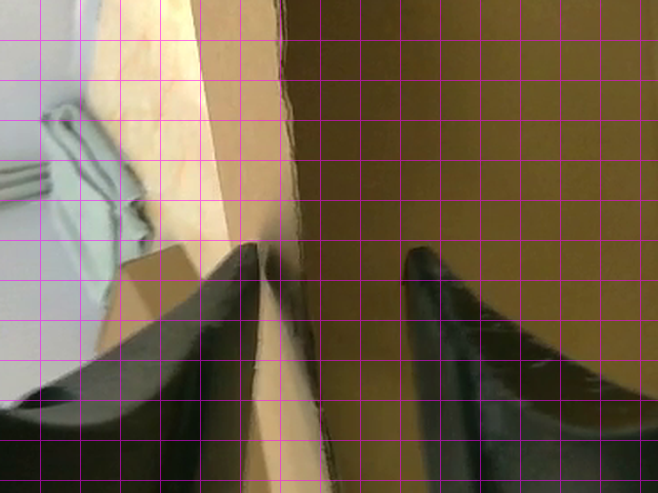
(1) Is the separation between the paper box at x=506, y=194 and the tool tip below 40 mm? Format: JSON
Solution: {"answer": false}
